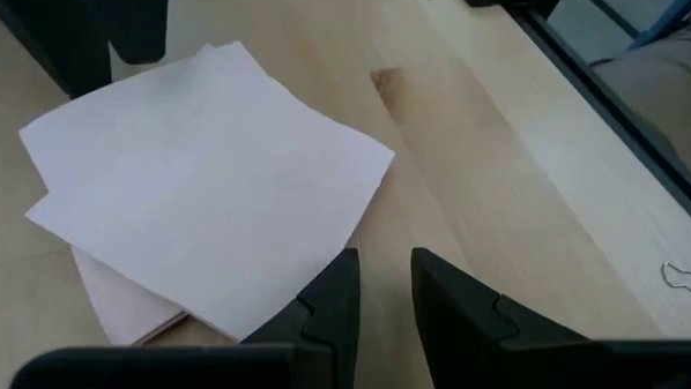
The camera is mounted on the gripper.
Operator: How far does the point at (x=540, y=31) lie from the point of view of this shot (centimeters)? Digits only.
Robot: 17.5
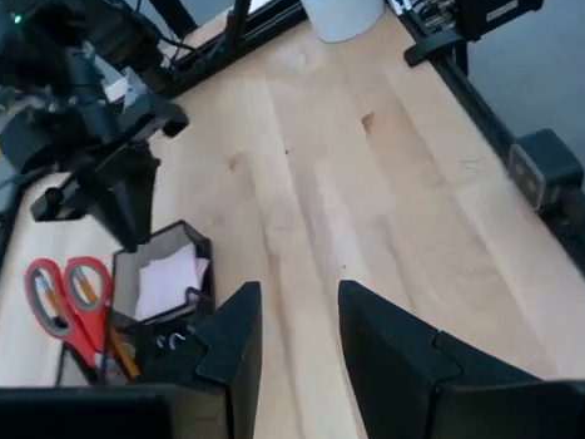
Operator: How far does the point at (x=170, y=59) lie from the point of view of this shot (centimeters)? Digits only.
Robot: 69.7
